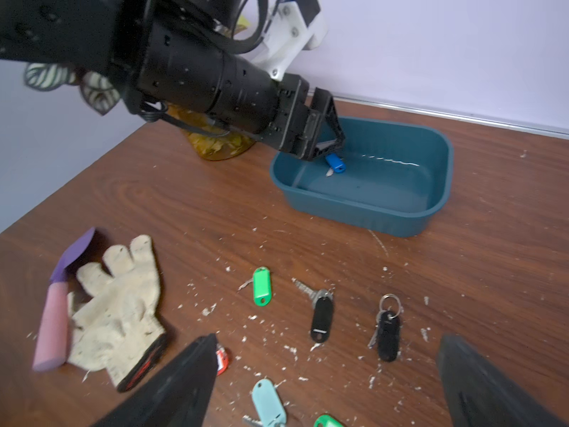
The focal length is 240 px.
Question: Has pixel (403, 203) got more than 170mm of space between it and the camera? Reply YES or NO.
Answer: YES

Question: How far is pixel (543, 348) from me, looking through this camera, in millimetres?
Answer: Close to 215mm.

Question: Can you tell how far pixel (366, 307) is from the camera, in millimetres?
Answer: Looks like 286mm.

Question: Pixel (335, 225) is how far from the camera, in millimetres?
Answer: Its depth is about 370mm.

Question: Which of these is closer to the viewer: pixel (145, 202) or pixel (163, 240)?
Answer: Pixel (163, 240) is nearer the lens.

